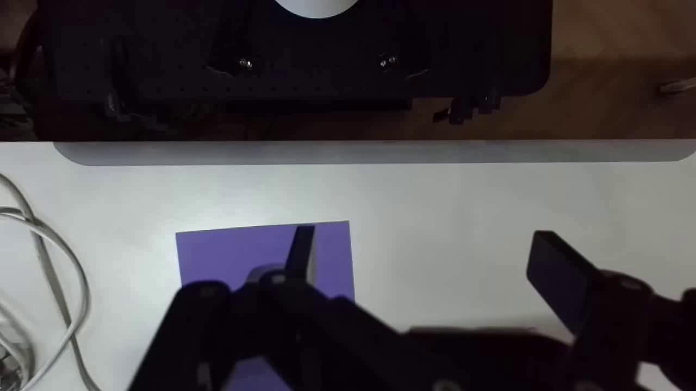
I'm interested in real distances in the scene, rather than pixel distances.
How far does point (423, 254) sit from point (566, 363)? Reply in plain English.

That's roughly 54.8 centimetres.

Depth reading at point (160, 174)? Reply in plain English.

It's about 57.6 centimetres away.

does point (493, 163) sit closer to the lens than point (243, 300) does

no

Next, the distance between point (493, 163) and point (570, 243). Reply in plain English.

approx 18.2 centimetres

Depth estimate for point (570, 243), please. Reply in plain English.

That's 63.1 centimetres.

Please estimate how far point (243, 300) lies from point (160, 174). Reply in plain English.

Roughly 52.7 centimetres in a straight line.

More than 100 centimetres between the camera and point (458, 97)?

no

